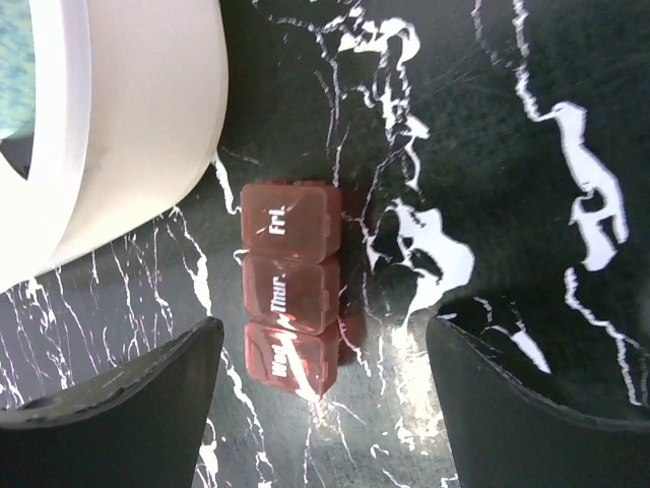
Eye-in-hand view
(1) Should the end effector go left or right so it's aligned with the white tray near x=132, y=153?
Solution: Left.
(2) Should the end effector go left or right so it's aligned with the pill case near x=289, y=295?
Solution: Left.
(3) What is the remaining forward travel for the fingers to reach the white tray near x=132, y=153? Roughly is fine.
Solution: Approximately 1 inch.
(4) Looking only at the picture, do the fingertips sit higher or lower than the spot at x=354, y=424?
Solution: In the picture, the fingertips appear higher than the spot at x=354, y=424.
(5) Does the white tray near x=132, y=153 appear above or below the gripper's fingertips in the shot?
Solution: The white tray near x=132, y=153 appears above the gripper's fingertips in the shot.
